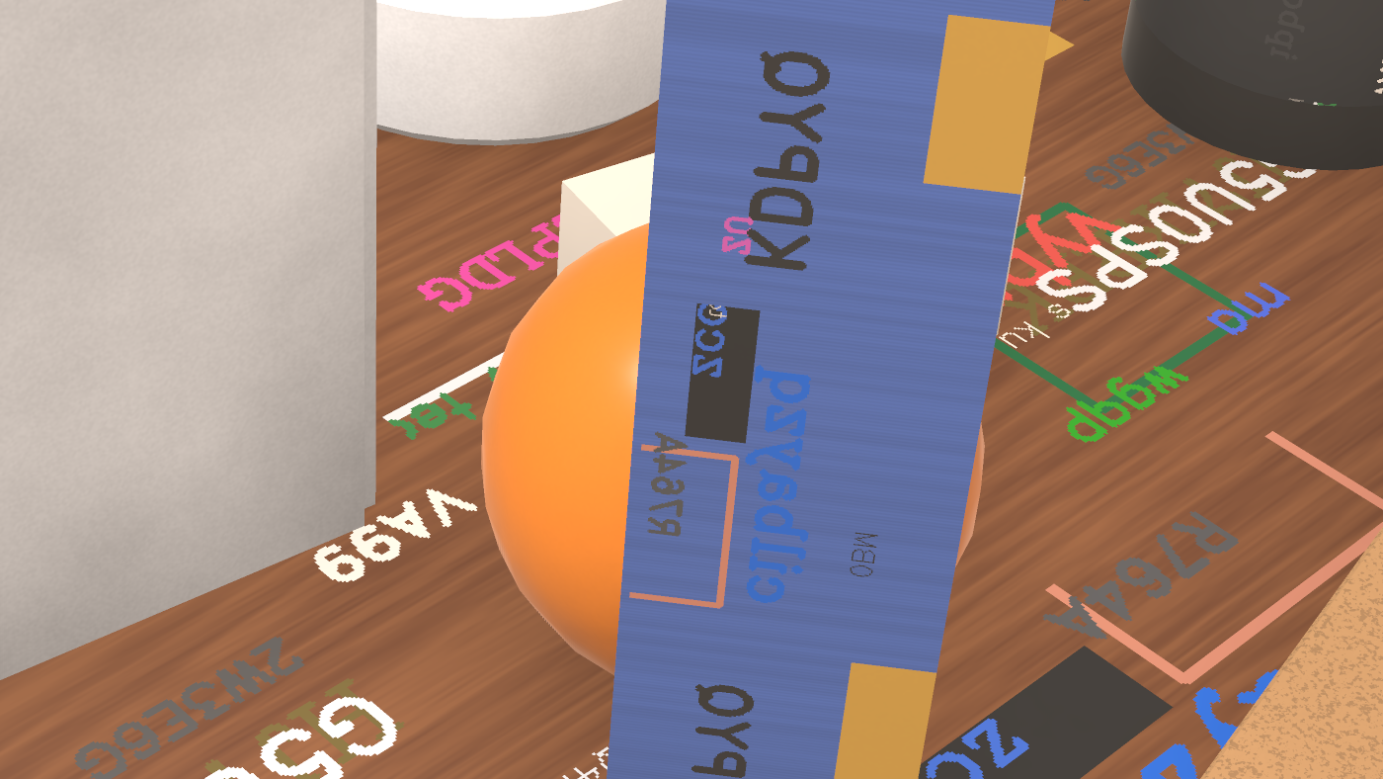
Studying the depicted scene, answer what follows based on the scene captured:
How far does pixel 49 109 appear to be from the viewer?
380 millimetres

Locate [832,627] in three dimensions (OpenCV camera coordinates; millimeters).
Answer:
(17, 28, 340)

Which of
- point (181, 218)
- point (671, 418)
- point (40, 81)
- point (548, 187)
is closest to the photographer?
point (671, 418)

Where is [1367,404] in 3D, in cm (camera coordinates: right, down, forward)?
(11.9, 0.3, 51.0)

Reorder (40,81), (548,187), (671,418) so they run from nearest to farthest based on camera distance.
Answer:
(671,418) → (40,81) → (548,187)

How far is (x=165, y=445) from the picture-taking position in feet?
1.405

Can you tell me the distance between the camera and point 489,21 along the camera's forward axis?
0.529 metres

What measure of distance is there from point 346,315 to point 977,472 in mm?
98

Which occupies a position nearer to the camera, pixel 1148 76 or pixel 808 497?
pixel 808 497

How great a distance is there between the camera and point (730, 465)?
0.325 m

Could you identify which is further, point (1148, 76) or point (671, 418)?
point (1148, 76)

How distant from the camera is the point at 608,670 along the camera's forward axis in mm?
426

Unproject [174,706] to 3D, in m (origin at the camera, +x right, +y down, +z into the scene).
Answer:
(-0.078, 0.047, 0.433)

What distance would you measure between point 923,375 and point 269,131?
13.0cm

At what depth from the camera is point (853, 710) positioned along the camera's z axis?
34.8 cm

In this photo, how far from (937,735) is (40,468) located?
0.140 m

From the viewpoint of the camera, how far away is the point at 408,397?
1.615 ft

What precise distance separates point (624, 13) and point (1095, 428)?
0.120m

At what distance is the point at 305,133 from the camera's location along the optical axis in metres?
0.411

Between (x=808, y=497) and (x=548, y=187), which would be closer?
(x=808, y=497)

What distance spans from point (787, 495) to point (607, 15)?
8.92 inches

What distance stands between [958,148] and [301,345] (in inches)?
6.47

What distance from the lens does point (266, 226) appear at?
416mm
